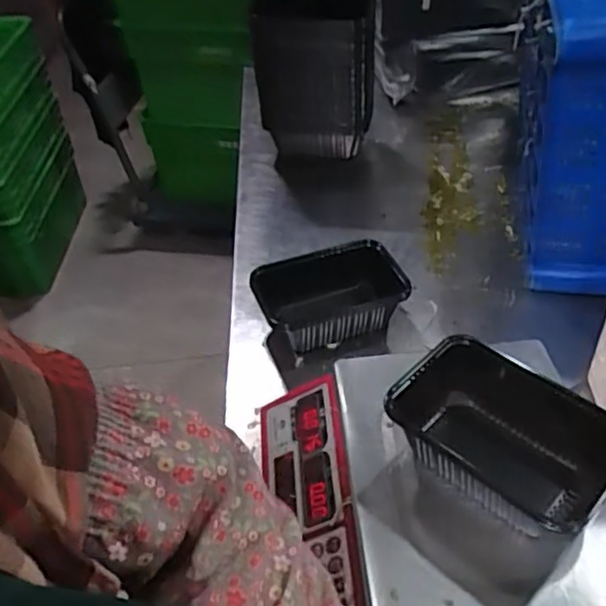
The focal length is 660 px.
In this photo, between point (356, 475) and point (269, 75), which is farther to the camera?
point (269, 75)

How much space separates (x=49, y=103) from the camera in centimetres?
213.9

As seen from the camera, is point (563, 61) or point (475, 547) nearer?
point (475, 547)

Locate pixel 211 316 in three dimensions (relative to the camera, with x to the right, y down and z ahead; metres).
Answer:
(-0.303, 0.045, 2.186)

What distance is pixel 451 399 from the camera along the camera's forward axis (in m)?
0.621

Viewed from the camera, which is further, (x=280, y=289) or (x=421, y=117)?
(x=421, y=117)

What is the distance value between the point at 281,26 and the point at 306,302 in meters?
0.418

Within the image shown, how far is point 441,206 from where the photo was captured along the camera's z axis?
1.036 meters

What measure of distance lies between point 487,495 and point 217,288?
171.1 centimetres

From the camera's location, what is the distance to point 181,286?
2207 millimetres

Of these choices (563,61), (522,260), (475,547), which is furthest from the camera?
(522,260)

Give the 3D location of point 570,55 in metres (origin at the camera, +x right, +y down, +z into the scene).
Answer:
(0.278, -0.257, 0.672)

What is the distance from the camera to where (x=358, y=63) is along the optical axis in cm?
100.2

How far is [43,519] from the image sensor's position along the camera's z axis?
283 mm

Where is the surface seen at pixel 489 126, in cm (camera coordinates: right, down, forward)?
(36.3, -34.4, 126.5)

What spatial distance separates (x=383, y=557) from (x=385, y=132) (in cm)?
97.0

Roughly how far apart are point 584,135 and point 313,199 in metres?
0.591

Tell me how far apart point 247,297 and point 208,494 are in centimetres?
56.3

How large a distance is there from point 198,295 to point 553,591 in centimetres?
180.4

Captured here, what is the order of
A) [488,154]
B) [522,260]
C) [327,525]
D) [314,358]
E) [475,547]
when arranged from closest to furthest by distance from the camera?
[475,547], [327,525], [314,358], [522,260], [488,154]

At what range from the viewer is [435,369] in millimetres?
600

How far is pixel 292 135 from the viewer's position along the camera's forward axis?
1113 mm

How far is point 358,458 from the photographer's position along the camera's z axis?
0.601m
